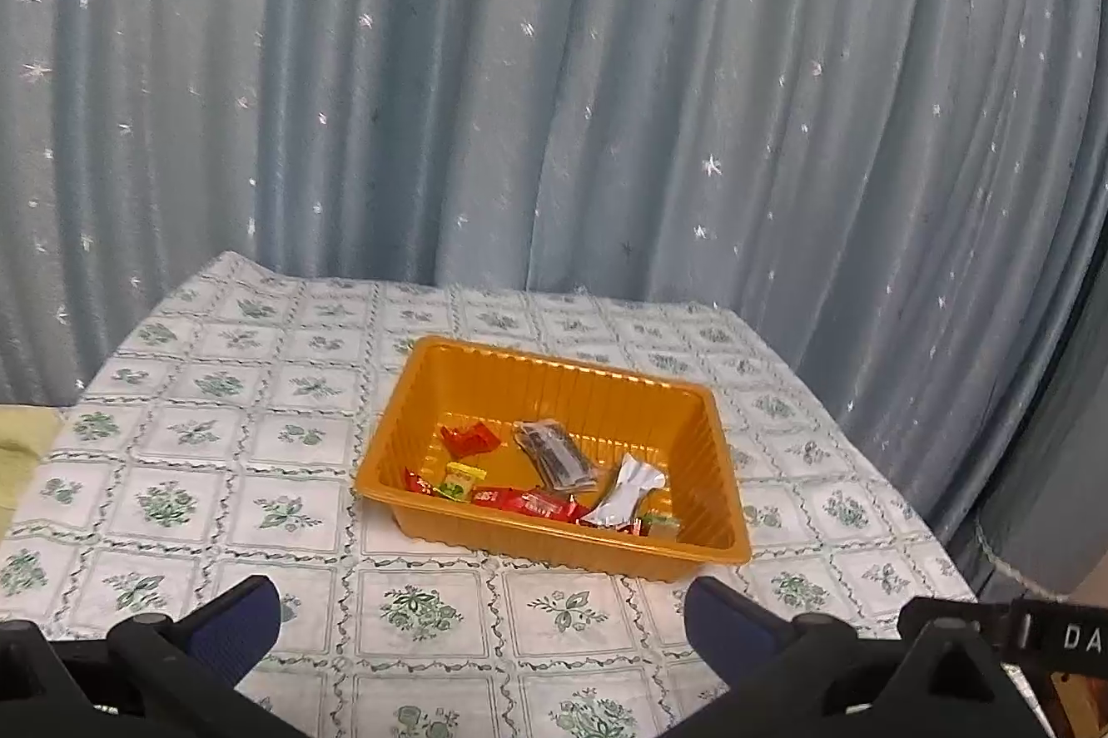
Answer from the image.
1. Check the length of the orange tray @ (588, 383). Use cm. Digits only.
27.7
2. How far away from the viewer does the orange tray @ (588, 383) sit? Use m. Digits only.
0.553
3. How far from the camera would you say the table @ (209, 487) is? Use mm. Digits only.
463
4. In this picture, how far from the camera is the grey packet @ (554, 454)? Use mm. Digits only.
514
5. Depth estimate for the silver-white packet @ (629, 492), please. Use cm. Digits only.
48.9
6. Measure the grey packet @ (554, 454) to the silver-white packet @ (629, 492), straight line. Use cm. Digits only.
7.0
